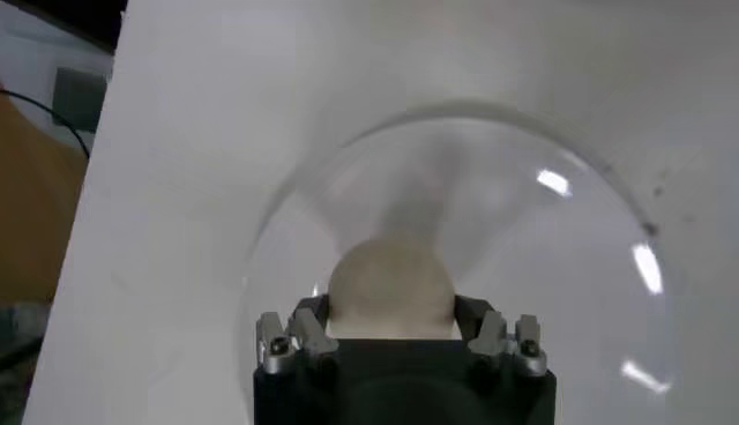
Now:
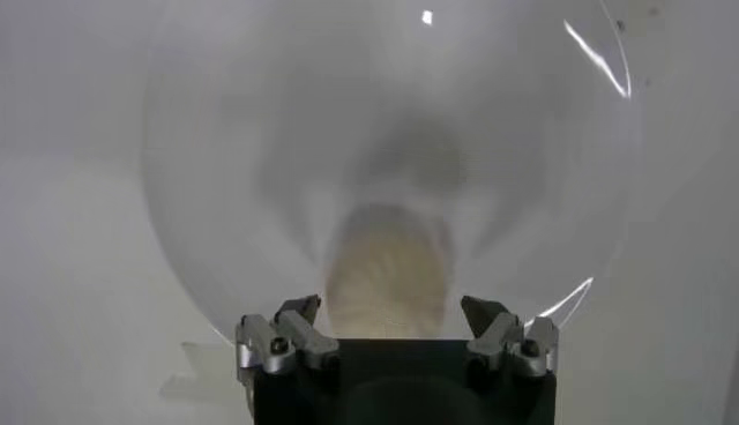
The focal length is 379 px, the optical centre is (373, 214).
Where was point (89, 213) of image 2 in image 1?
[188, 353]
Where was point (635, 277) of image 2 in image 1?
out of view
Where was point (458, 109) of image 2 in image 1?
[505, 297]
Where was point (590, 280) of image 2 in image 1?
out of view
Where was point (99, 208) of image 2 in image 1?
[197, 350]
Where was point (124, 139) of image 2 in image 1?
[225, 296]
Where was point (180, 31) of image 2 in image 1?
[283, 222]
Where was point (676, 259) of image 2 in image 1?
out of view
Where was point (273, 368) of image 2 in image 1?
on the gripper
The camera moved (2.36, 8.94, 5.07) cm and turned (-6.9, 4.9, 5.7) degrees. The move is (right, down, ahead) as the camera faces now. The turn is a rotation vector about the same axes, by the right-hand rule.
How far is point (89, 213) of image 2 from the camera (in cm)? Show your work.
Same point in image 1: (188, 353)
Lens distortion: small
Corrected for the turn = (188, 353) rotated by (6.9, -4.9, -5.7) degrees = (167, 327)
Shift in y = 327 - 213 = 114 px
Pixels from centre = 327 - 214 = 113 px
Depth = (focal length * move down - pixels from centre * move ahead) / shift = (379 * 8.94 - 113 * 5.07) / 114 = (3388.26 - 572.91) / 114 = 2815.35 / 114 = 24.7 cm
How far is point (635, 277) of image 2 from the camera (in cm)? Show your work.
Same point in image 1: out of view, so can't triangulate
Depth ≈ 27.5 cm
